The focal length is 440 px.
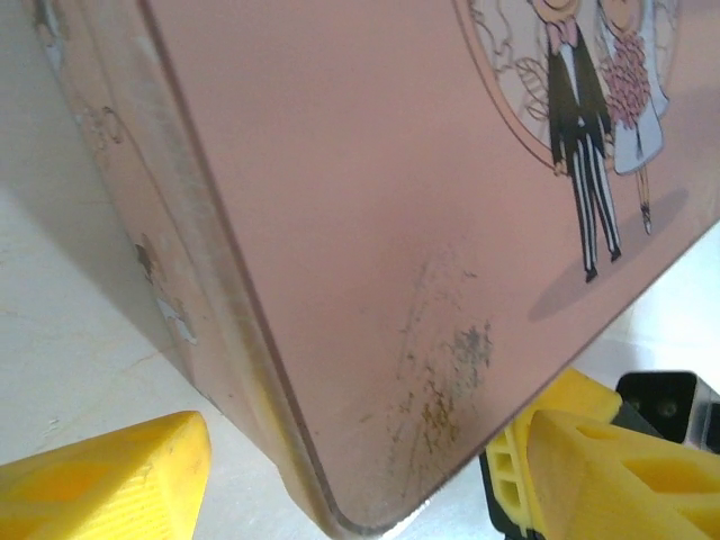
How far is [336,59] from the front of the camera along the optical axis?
0.232 feet

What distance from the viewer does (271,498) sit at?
16.3cm

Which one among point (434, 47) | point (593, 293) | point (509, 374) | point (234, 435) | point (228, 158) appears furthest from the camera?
point (234, 435)

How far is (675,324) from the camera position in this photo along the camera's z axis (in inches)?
15.10

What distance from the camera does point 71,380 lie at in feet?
0.404

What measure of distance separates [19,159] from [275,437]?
9.9 cm

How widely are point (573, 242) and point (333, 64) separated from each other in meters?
0.080

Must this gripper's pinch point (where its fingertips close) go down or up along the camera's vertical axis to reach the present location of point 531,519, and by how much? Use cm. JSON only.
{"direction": "down", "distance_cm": 6.1}

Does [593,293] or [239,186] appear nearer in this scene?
[239,186]

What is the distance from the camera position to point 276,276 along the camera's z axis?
67 mm

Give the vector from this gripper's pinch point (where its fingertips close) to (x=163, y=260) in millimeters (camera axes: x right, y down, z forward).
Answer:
(-46, -37, 6)

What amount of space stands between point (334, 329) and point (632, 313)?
0.333 metres

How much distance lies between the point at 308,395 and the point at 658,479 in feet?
0.191

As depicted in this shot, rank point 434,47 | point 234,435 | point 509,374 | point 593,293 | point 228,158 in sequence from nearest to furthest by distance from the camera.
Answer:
point 228,158 → point 434,47 → point 509,374 → point 593,293 → point 234,435

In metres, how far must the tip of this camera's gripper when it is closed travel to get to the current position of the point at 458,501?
0.165

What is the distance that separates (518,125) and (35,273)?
0.128 meters

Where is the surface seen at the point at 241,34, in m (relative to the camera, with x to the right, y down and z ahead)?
(-0.017, -0.033, 0.062)

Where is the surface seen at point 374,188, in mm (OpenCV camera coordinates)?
(2, -14, 77)

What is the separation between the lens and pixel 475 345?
9.7cm

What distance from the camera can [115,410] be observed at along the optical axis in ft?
0.428

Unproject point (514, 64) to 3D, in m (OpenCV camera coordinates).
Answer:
(0.034, -0.045, 0.097)

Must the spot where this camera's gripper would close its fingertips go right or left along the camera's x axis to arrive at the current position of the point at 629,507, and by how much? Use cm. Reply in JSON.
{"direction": "right", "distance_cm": 3.5}

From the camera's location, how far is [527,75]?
10.0 cm

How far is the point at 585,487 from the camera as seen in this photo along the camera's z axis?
0.071 metres

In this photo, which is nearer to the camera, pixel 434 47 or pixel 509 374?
pixel 434 47

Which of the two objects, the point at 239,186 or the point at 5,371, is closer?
the point at 239,186

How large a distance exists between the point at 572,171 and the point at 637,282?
5.3 cm
